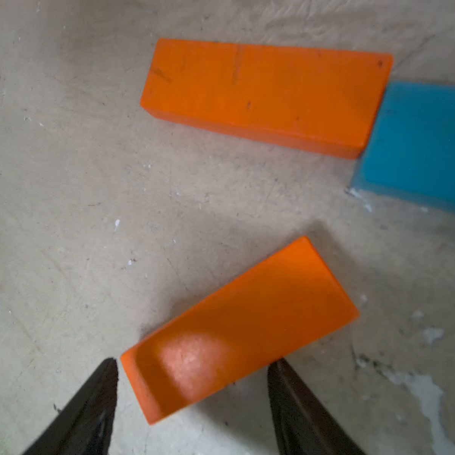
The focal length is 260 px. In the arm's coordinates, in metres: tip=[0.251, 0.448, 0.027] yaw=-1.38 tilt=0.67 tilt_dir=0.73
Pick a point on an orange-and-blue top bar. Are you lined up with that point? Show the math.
Orange-and-blue top bar: pixel (266, 93)
Spot straight below the gripper: (194, 370)
Error right in the image ~ 0.029 m
Error up in the image ~ 0.095 m
Image right, in the arm's axes = (cos(yaw), sin(yaw)) = (cos(-1.38), sin(-1.38)) = (0.190, -0.982)
Image up, in the arm's axes = (-sin(yaw), cos(yaw)) = (0.982, 0.190)
Move = error right * image right + error up * image up = 0.029 * (0.190, -0.982) + 0.095 * (0.982, 0.190) = (0.099, -0.010) m
New position = tip + move = (0.251, 0.448) + (0.099, -0.010) = (0.350, 0.438) m
Distance to move = sqrt(0.099**2 + (-0.010)**2) = 0.100 m
Lined up (within 0.02 m)? 0.100 >= 0.02, so no
